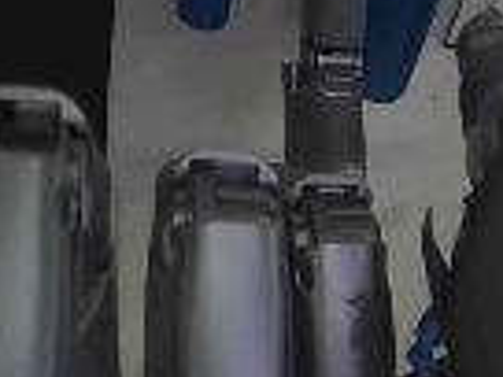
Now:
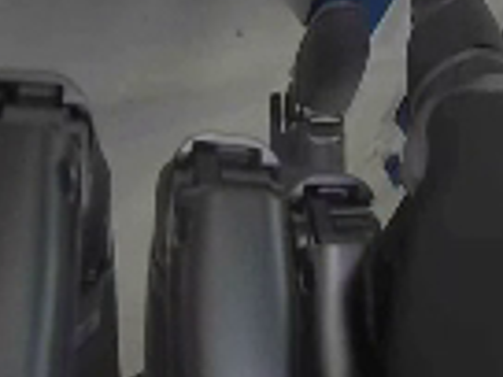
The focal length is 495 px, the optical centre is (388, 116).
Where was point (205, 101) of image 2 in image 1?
[402, 153]
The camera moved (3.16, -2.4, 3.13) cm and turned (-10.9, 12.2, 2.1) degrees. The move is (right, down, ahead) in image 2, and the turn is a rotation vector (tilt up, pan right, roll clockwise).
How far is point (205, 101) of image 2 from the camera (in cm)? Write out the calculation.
Same point in image 1: (402, 153)
Lens distortion: too large to triangulate
Depth by eye ≈ 19.2 cm
